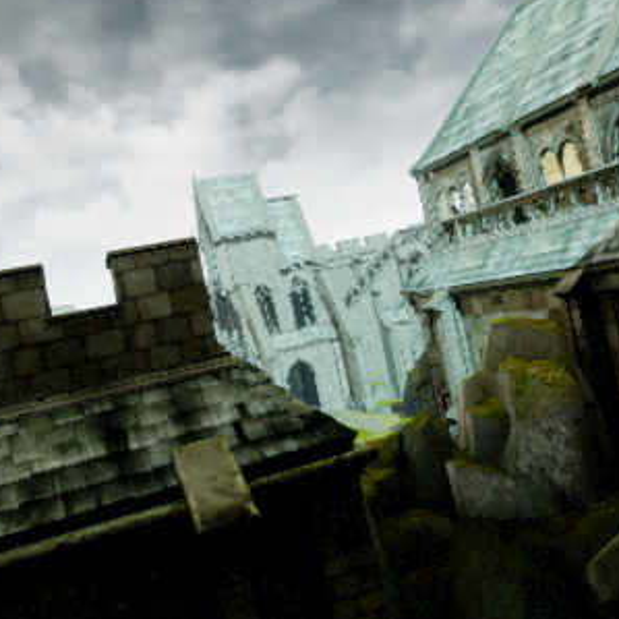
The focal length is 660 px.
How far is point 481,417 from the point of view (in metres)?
18.4

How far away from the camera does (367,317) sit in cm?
5866

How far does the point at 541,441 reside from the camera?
669 inches

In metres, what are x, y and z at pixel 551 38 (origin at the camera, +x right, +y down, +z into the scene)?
(9.05, -10.24, 25.59)

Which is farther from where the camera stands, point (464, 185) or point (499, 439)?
point (464, 185)

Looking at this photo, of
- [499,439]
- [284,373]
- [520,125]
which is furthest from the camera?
[284,373]

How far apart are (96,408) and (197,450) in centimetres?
162

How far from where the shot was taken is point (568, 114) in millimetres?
23116

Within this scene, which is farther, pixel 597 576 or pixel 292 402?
pixel 292 402

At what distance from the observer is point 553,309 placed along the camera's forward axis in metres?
20.9

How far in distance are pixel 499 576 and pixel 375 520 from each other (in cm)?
408

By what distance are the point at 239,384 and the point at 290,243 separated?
4670 centimetres

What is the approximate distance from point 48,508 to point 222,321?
171ft

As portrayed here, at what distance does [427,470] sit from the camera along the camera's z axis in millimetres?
21238

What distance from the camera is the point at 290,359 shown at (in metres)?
54.4

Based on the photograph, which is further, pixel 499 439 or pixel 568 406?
pixel 499 439

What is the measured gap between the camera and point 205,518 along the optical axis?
27.3 ft

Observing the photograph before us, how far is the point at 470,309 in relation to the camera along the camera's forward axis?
81.8 ft

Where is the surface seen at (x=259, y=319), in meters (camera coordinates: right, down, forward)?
(-4.00, 0.82, 51.14)

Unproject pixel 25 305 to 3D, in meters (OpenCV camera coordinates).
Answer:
(-4.17, -0.05, 9.44)

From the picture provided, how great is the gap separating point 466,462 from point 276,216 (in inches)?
1619

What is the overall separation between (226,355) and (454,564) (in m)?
11.3

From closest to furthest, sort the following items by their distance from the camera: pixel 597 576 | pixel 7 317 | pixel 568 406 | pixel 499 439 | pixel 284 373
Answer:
pixel 597 576 → pixel 7 317 → pixel 568 406 → pixel 499 439 → pixel 284 373
